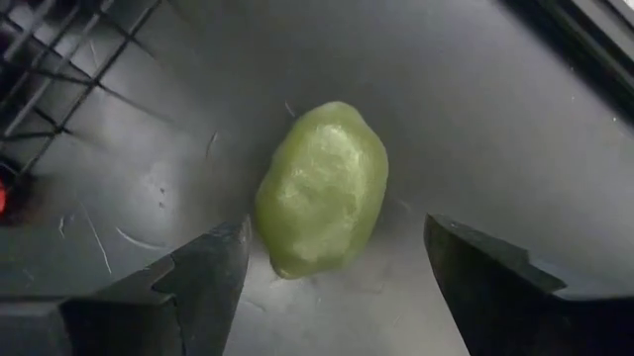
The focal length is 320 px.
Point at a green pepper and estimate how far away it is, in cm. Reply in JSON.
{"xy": [322, 187], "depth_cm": 12.9}
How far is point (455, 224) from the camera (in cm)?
9.5
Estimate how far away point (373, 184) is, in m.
0.136
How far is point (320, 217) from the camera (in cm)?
12.9
